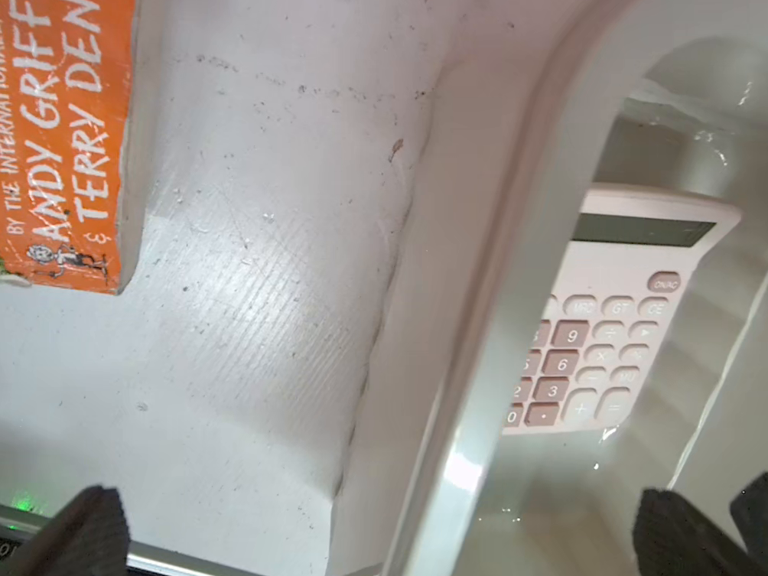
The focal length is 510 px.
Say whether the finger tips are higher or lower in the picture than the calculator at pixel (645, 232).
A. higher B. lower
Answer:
B.
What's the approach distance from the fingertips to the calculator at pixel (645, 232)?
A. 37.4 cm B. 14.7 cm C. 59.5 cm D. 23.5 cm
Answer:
B.
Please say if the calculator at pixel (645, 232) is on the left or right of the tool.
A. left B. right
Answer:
B.
